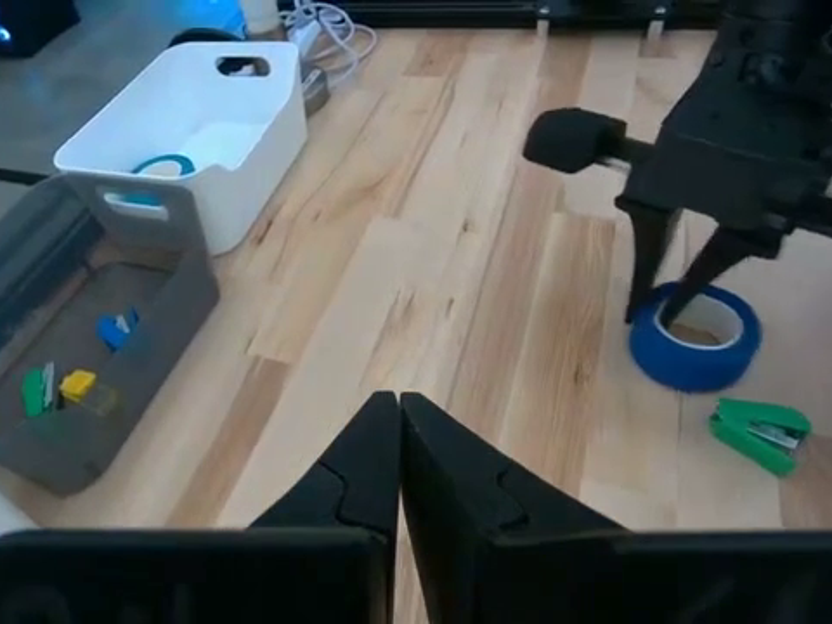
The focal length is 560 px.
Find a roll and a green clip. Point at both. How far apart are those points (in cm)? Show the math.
Roll: pixel (689, 364), depth ≈ 29.3 cm
Green clip: pixel (763, 430), depth ≈ 27.2 cm
Gap in the image plane ≈ 3.9 cm
Depth gap = 29.3 − 27.2 = 2.1 cm
Total distance = √(gap in the image plane² + depth gap²) = √(3.9² + 2.1²) = 4.4 cm
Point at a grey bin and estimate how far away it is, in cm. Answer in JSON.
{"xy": [73, 260], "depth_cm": 44.4}
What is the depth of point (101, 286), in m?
0.437
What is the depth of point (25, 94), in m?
2.761
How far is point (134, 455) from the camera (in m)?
0.337
